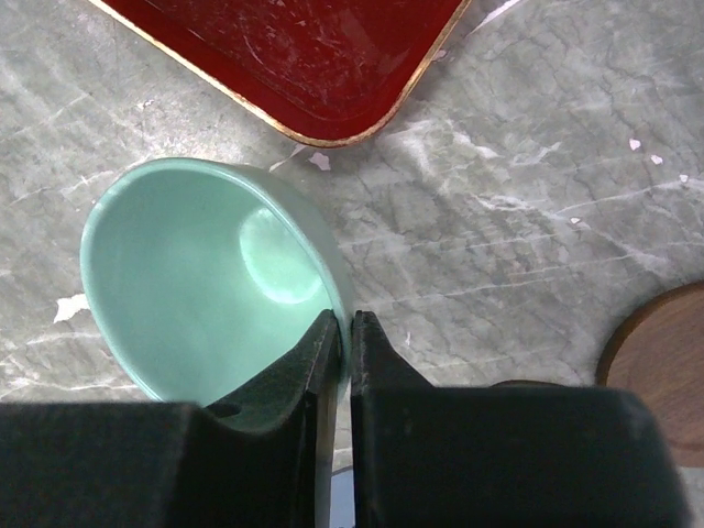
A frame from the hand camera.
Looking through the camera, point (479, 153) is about 186 mm away.
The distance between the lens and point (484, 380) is 217 mm.
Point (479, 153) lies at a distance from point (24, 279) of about 214 mm.
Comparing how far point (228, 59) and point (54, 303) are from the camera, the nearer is point (228, 59).
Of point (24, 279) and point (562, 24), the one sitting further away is point (24, 279).
